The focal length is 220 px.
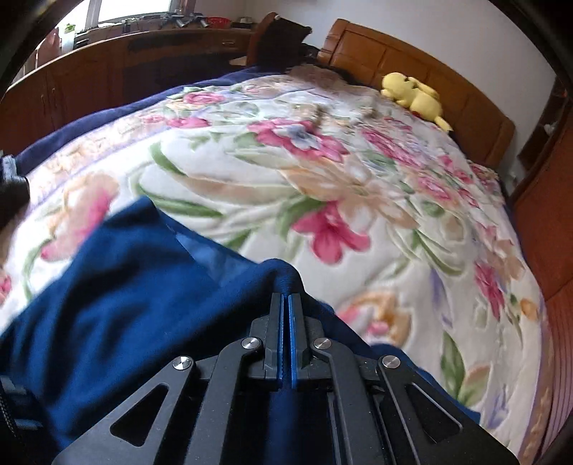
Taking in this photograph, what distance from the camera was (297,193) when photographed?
0.22 metres

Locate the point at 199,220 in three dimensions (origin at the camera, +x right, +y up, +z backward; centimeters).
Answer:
(-6.9, 1.8, -16.9)

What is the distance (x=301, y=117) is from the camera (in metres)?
0.36

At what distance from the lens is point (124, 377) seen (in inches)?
3.19

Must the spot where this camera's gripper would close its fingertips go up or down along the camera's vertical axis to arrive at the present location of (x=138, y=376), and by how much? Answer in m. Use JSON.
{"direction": "down", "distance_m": 0.037}

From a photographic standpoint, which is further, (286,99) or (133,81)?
(133,81)

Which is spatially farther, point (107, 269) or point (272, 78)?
point (272, 78)

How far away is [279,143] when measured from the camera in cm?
27.1

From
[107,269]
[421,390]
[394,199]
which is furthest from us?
[394,199]

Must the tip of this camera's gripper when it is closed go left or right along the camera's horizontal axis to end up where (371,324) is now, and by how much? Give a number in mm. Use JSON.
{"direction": "right", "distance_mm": 62}

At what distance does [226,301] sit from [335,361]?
0.235 feet

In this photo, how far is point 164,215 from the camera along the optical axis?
0.16m

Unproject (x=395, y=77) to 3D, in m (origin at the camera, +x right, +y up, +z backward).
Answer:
(0.546, 0.828, -0.779)

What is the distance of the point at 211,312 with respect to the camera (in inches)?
4.45

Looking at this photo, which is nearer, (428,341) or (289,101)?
(428,341)

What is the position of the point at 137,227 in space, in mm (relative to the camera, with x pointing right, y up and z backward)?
(-117, 12, -146)

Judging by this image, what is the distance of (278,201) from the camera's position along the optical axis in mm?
203

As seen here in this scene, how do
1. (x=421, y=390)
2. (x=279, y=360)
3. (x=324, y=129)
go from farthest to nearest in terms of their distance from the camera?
(x=324, y=129)
(x=279, y=360)
(x=421, y=390)

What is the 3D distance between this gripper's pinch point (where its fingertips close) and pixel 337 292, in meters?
0.05

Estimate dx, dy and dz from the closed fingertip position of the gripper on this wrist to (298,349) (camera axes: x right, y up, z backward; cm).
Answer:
(0.3, -0.1, 5.7)

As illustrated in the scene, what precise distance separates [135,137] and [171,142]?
0.07m

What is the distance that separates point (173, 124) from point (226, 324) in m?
0.30

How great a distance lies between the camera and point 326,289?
0.16 meters

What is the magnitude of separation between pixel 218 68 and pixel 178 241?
120.3cm

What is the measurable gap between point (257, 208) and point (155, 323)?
4.88 inches

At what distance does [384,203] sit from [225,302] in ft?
0.72

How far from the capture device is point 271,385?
0.06m
